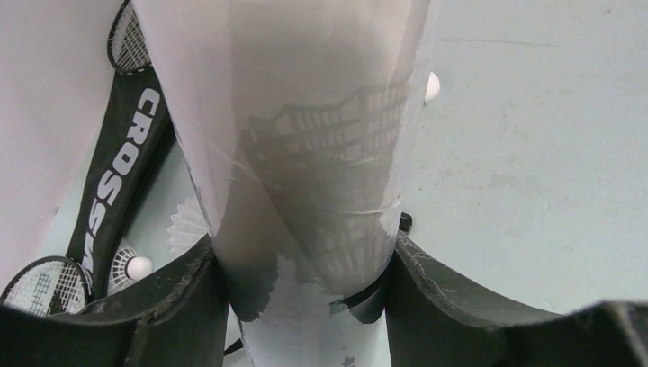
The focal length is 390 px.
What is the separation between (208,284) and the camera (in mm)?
94

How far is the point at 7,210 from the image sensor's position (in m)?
0.56

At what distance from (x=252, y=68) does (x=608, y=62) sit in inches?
11.85

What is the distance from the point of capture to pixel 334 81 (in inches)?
2.49

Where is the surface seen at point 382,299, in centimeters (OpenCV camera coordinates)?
(1.8, 3.5, 11.7)

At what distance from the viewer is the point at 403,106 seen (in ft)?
0.25

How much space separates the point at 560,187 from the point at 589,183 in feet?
0.05

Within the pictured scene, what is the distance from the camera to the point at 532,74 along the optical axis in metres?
0.29

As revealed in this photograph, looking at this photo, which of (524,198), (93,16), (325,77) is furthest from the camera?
(93,16)

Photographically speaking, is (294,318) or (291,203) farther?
(294,318)

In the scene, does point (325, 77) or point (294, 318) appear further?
point (294, 318)

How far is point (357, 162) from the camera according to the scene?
0.07m

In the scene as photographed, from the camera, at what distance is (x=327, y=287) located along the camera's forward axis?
9.7cm

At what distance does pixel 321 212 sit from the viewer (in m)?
0.08

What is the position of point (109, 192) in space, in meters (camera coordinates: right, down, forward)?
(-0.282, 0.012, 0.501)

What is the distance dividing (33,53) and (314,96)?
0.66 metres

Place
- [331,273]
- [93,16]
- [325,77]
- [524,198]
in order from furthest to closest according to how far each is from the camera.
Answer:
1. [93,16]
2. [524,198]
3. [331,273]
4. [325,77]

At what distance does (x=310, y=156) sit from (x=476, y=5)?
0.33m

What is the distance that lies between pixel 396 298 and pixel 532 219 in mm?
191

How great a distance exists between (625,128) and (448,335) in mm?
258

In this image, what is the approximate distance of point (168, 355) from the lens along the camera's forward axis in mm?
69

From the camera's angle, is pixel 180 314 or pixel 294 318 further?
pixel 294 318

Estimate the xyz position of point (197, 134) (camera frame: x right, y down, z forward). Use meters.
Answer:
(-0.024, -0.009, 0.073)
